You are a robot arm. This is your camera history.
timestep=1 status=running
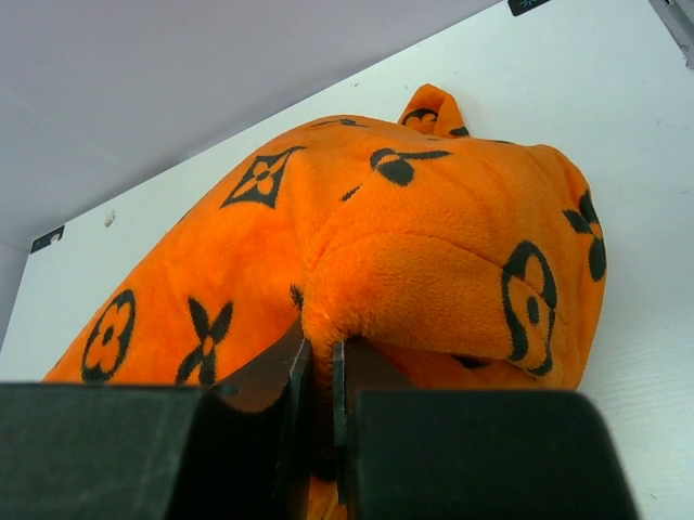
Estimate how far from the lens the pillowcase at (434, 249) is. 13.3 centimeters.
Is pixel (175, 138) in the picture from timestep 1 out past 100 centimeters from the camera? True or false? False.
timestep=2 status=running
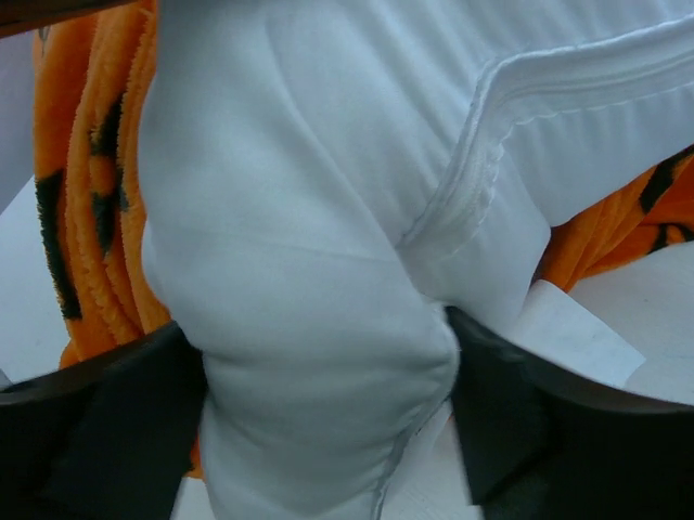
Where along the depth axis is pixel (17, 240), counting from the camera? 52.6 centimeters.
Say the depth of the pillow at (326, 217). 9.7 centimeters.
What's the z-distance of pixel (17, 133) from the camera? 56.9 centimeters.
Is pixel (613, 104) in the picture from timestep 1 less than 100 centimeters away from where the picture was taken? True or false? True.
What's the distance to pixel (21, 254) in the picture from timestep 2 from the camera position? 51.1 centimeters.
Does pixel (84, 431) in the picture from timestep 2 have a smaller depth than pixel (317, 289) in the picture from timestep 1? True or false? True.
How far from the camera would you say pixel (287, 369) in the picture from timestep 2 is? 10.1 centimeters.
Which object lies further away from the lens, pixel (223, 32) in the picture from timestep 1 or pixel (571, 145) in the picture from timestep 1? Pixel (223, 32) in the picture from timestep 1.
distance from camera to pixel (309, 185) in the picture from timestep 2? 9.7 centimeters.
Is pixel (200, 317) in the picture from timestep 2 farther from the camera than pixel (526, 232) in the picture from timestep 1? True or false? False.
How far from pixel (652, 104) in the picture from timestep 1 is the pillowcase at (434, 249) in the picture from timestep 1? 37.7 centimeters.
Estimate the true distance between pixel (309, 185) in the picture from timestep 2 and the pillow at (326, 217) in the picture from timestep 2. 0.8 centimeters.
